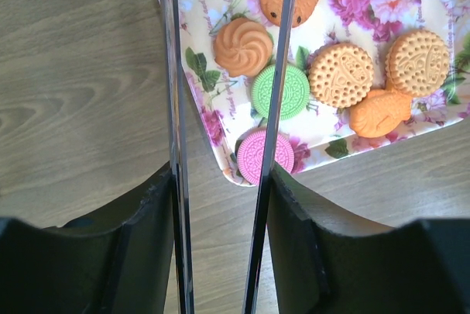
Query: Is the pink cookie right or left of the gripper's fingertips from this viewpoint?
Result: right
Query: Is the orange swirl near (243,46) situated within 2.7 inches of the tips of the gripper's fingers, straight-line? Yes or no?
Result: no
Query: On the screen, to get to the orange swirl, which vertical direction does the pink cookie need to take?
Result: up
